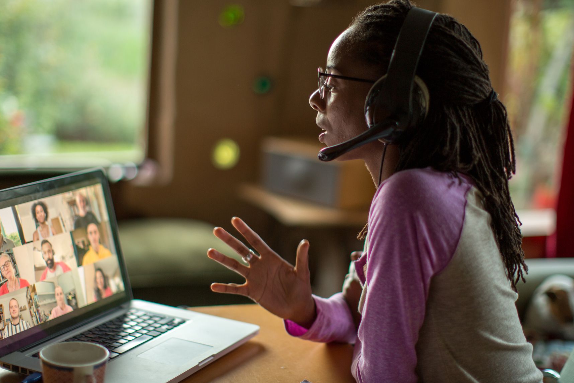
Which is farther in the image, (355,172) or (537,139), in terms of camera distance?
(537,139)

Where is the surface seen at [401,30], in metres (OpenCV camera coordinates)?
(0.16, -0.23, 0.90)

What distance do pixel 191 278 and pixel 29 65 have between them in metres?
1.25

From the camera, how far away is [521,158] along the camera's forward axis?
3.11 m

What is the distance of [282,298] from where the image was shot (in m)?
1.09

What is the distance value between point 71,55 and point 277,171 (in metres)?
1.07

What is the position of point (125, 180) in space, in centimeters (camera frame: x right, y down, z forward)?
(-73, -5, 291)

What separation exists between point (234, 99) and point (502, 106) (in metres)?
2.28

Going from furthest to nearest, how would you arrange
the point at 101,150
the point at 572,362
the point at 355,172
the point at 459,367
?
the point at 101,150
the point at 355,172
the point at 572,362
the point at 459,367

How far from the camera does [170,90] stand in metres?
3.03

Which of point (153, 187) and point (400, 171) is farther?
point (153, 187)

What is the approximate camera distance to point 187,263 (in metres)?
2.40

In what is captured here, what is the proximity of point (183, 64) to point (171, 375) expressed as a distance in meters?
2.27

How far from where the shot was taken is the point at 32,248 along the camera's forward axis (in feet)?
3.28

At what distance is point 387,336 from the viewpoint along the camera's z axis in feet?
2.83

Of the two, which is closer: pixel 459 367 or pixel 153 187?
pixel 459 367

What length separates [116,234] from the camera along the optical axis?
1.19 m

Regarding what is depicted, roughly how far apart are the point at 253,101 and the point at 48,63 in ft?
3.17

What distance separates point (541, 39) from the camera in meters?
2.93

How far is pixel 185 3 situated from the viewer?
2.94 meters

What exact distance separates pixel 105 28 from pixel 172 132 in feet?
1.85

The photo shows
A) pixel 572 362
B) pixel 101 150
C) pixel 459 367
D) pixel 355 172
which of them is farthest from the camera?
pixel 101 150

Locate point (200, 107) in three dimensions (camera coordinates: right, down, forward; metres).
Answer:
(-0.42, -0.41, 3.10)
